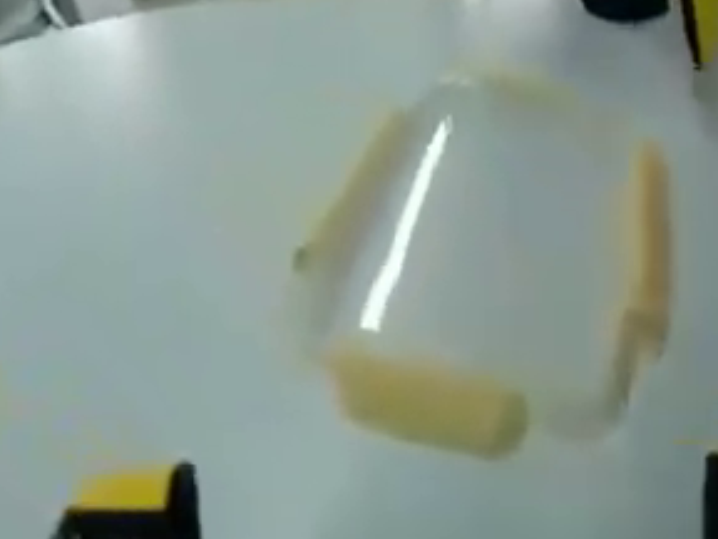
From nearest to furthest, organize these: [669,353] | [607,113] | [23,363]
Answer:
[669,353], [23,363], [607,113]

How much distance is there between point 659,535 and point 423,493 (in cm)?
8.3

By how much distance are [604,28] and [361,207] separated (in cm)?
27.2

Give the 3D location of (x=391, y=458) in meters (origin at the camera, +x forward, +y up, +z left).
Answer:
(0.179, -0.068, -0.010)

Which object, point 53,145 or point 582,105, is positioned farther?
point 53,145

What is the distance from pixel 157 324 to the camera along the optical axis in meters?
0.242

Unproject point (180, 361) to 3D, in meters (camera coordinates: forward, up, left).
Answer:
(0.225, -0.042, 0.081)

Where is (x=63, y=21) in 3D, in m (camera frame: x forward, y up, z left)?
(2.230, 1.243, 1.635)

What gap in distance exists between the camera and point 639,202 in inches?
9.09

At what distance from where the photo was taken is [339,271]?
0.792 feet

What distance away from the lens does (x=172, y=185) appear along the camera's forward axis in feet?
1.030

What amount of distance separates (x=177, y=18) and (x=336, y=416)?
21.19 inches

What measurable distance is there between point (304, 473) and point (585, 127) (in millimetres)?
241

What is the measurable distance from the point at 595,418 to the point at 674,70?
0.278m

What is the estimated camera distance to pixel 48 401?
0.222 metres

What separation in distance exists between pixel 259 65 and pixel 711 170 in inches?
13.60

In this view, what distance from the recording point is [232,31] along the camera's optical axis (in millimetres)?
475

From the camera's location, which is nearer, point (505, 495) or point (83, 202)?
point (505, 495)

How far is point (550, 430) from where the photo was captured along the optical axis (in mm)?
172

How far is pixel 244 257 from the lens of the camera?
0.259 metres

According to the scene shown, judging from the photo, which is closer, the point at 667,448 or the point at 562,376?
the point at 667,448

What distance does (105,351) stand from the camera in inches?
9.30

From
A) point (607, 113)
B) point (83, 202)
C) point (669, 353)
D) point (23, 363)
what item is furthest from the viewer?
point (83, 202)
